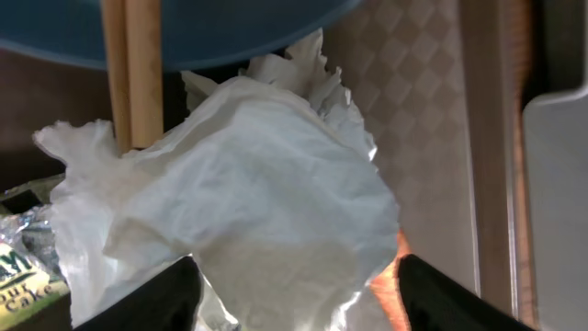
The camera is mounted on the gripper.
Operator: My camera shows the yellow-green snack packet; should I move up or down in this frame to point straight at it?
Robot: down
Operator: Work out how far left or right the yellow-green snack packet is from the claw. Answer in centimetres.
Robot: left 11.2 cm
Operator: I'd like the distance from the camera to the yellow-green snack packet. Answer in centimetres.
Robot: roughly 12.7 cm
